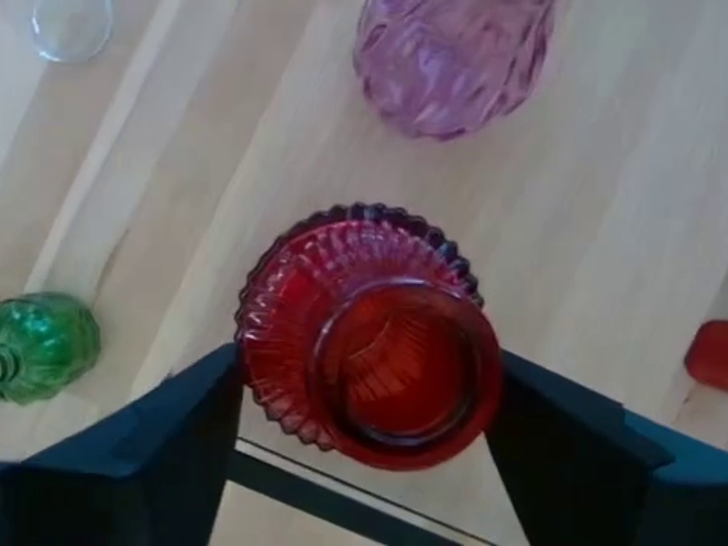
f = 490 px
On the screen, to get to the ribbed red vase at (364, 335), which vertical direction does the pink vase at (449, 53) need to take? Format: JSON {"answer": "down"}
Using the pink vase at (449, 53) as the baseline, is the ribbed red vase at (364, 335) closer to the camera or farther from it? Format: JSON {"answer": "closer"}
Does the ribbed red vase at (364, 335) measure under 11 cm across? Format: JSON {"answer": true}
